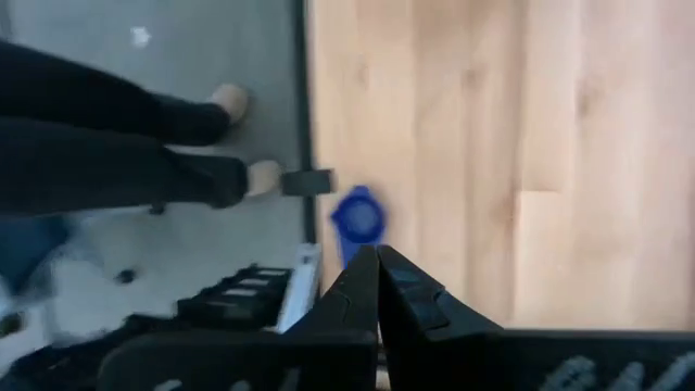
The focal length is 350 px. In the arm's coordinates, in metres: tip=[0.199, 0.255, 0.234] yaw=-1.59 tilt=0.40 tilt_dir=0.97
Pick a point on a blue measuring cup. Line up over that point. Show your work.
Blue measuring cup: pixel (356, 217)
Spot straight below the gripper: (442, 182)
Gap right in the picture ≈ -0.080 m
Gap up in the picture ≈ -0.037 m
Picture right, in the arm's axes = (cos(yaw), sin(yaw)) = (cos(-1.59), sin(-1.59)) = (-0.019, -1.000)
Picture up, in the arm's axes = (-sin(yaw), cos(yaw)) = (1.000, -0.019)
Move = gap right * picture right + gap up * picture up = -0.080 * (-0.019, -1.000) + (-0.037) * (1.000, -0.019) = (-0.035, 0.081) m
Goal = tip + move = (0.199, 0.255) + (-0.035, 0.081) = (0.164, 0.336) m
Length of the move = sqrt((-0.035)^2 + 0.081^2) = 0.088 m
Lined up already (within 0.02 m)? 0.088 >= 0.02, so no
